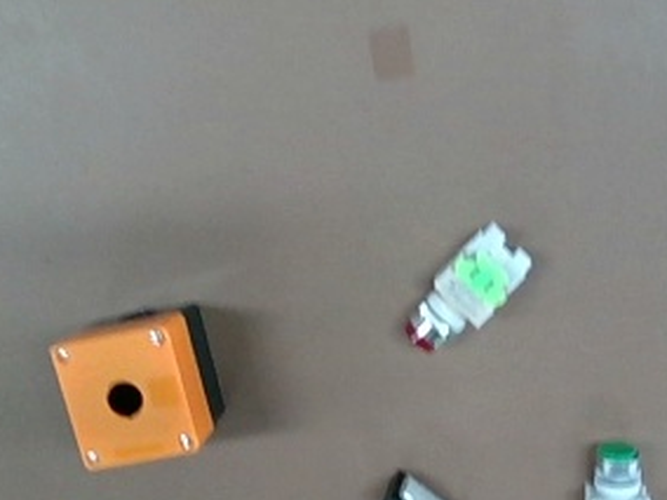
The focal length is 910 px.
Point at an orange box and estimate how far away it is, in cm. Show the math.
Location: (139, 379)
Endpoints: (67, 409), (215, 371)
Apparent size = sqrt((215 - 67)**2 + (409 - 371)**2) = 153 px
Physical size ~ 8.9 cm
Distance = focal length * physical size / apparent size = 910 * 8.9 / 153 = 52.9 cm
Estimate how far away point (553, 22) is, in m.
0.52
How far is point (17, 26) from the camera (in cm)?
54.3
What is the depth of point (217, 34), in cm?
53.7
